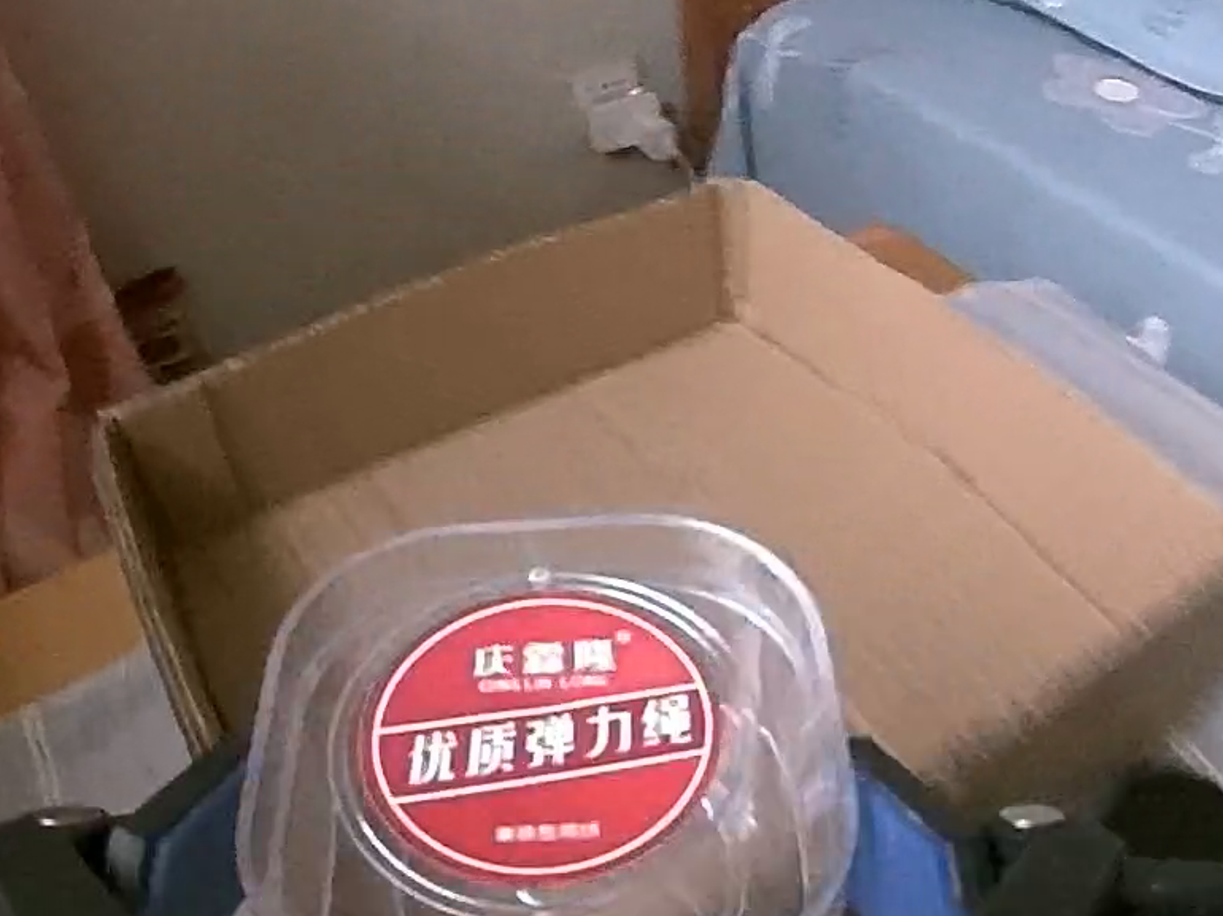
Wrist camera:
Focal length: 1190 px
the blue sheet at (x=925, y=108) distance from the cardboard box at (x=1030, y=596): 68.2 cm
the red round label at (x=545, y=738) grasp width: 4.0 cm
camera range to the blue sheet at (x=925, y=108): 90.5 cm
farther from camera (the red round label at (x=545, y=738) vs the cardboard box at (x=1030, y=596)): the cardboard box
